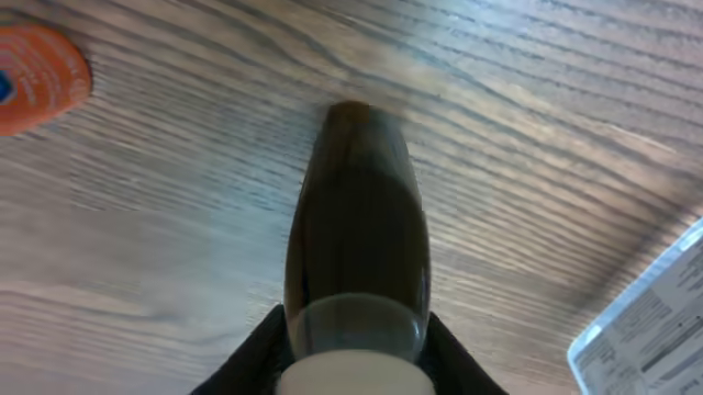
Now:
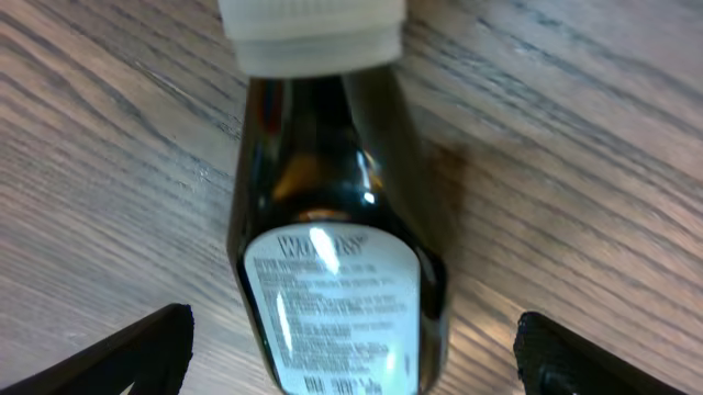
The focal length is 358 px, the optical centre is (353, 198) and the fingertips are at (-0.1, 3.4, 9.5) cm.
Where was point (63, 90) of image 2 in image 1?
[268, 48]
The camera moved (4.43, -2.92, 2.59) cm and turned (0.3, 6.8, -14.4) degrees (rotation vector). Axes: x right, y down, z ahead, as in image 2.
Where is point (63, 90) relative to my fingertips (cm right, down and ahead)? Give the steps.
Same point in image 1: (268, 48)
Lens distortion: small
Corrected for the turn = (268, 48) rotated by (-0.3, -6.8, 14.4) degrees = (264, 24)
Disparity in x = 264 - 63 = 201 px
Pixels from centre = 264 - 353 = -89 px
Depth = (focal length * move right - pixels from centre * move ahead) / disparity = (358 * 4.43 - (-89) * 2.59) / 201 = (1585.94 - (-230.51)) / 201 = 1816.45 / 201 = 9.0 cm
Right of the camera ≈ -7.5 cm
Down from the camera ≈ -2.8 cm
From the fingertips = (right, down, depth) - fingertips = (-7.5, -2.8, 9.0) - (-0.1, 3.4, 9.5) = (-7.4, -6.2, -0.5) cm
Would the fingertips close on that exact spot? no
